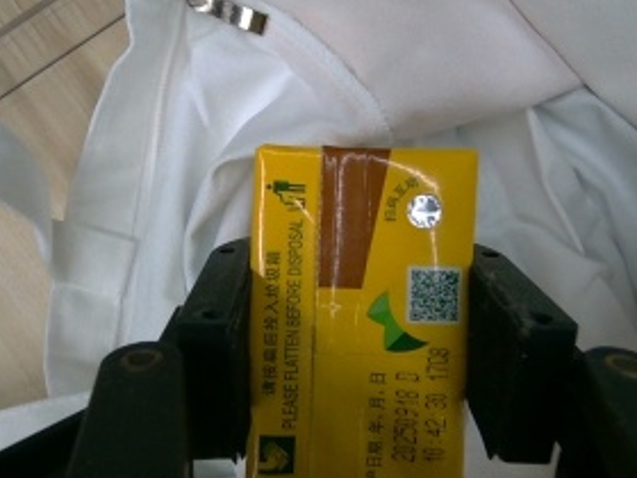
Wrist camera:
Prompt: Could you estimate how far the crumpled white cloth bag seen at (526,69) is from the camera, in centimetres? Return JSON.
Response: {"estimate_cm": 17.8}

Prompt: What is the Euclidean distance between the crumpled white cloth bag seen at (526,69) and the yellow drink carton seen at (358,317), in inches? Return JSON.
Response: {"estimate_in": 5.5}

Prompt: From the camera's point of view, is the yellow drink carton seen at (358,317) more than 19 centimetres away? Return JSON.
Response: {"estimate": false}

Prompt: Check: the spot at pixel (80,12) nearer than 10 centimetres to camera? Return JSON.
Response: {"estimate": false}

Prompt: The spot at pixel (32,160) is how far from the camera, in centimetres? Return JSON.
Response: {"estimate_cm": 15.2}

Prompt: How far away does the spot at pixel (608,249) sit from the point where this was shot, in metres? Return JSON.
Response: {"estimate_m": 0.209}

